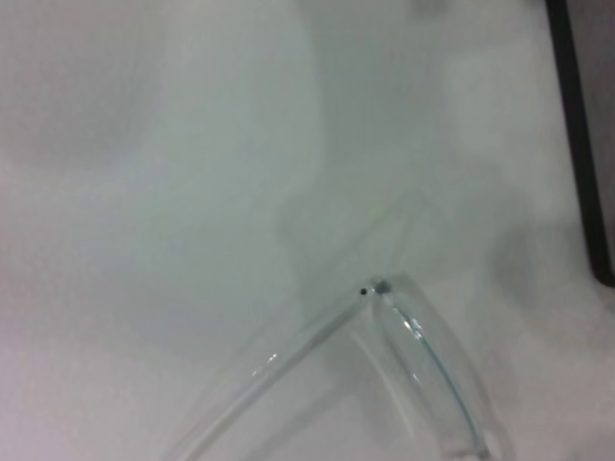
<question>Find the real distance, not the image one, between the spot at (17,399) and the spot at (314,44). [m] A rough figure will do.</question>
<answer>0.18 m.</answer>
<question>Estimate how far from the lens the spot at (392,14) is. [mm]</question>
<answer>274 mm.</answer>
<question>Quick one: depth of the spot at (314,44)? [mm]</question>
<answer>272 mm.</answer>
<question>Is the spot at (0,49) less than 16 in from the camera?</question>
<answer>Yes.</answer>
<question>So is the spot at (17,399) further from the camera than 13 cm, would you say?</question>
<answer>Yes.</answer>
